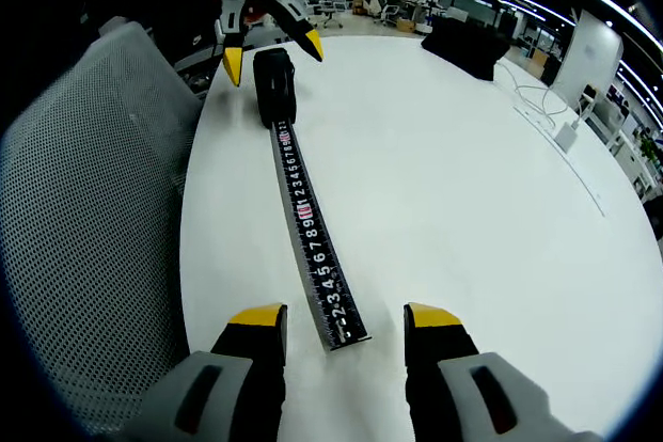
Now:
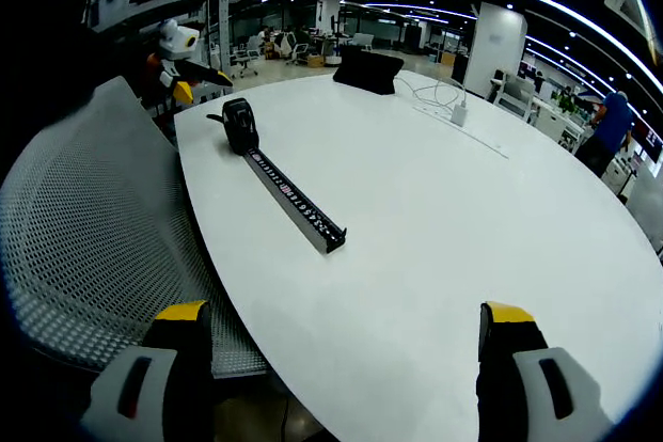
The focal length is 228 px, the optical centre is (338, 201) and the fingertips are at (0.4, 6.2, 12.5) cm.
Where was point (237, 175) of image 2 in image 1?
[256, 155]
